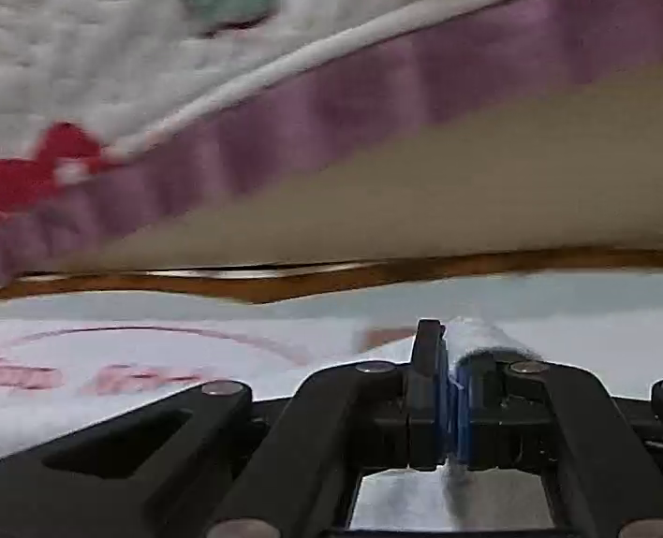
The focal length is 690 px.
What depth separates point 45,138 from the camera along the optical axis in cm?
41.2

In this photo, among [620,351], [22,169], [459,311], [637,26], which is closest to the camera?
[637,26]

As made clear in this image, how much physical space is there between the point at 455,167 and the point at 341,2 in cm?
10.2

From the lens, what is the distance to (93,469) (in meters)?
0.079

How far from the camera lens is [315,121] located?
1.111 feet

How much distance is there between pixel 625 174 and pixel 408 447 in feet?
0.899

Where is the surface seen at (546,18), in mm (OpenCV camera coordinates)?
(88, -104, 267)

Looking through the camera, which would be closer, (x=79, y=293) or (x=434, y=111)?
(x=434, y=111)

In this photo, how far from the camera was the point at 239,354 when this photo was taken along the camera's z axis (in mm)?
386

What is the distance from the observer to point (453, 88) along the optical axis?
0.303m

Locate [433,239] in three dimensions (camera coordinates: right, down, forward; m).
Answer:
(0.056, -0.016, 0.385)

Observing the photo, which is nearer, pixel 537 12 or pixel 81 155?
pixel 537 12

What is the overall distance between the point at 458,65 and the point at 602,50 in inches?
2.55

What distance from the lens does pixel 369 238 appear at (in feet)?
1.297

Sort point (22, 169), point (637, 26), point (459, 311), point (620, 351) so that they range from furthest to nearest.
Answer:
point (22, 169) > point (459, 311) > point (620, 351) > point (637, 26)

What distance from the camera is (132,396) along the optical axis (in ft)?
1.249

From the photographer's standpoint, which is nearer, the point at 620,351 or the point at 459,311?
the point at 620,351

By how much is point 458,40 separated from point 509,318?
0.469ft

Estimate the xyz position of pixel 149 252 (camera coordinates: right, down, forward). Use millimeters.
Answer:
(-121, -9, 451)

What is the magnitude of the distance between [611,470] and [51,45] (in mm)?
386

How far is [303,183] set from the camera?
14.92 inches

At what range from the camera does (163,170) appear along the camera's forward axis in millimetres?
398

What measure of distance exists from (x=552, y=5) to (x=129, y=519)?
264 mm
